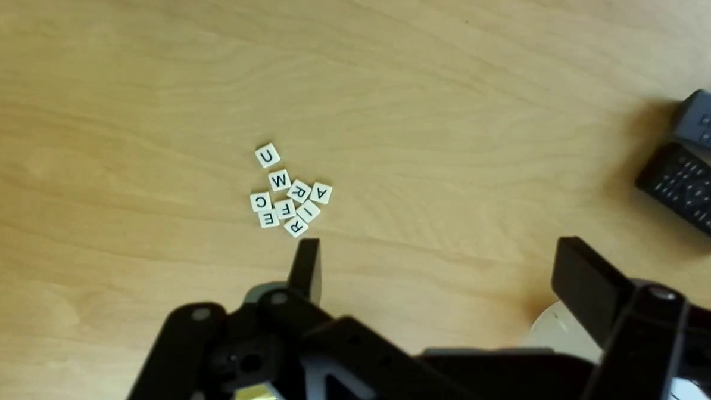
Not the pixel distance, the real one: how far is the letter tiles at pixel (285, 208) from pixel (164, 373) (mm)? 356 millimeters
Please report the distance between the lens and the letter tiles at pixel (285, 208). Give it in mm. 442 millimeters
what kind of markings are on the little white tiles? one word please letters
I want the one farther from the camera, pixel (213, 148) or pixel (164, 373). pixel (213, 148)
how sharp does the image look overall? a bit soft and blurry
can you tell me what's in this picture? a black robot gripper is over a light wooden table with a small cluster of white letter tiles, and there are dark remote-like objects with buttons at the right edge.
